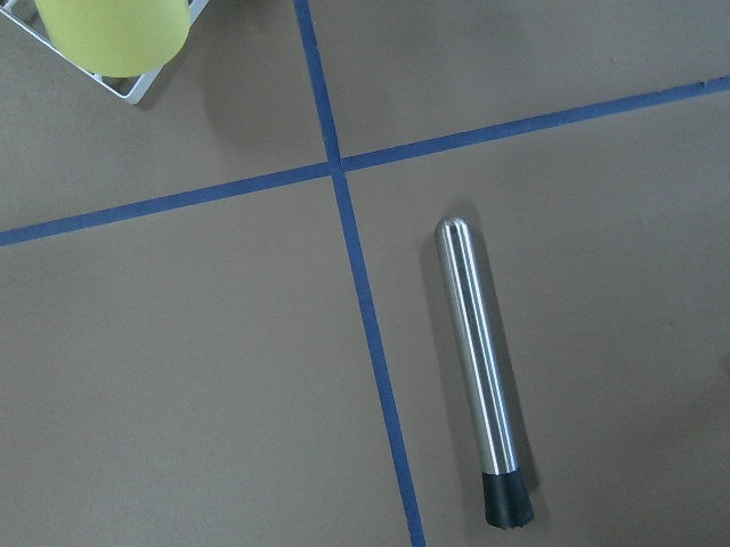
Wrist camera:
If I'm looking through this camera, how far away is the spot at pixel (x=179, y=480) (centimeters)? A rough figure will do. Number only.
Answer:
37
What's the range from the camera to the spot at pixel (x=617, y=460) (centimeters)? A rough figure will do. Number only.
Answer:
37
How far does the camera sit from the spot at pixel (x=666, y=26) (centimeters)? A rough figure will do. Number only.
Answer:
37
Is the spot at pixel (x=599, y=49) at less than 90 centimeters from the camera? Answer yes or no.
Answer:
Yes
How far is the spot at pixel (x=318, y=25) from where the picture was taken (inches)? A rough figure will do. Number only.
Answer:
15
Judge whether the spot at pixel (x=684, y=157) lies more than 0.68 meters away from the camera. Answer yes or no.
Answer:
No
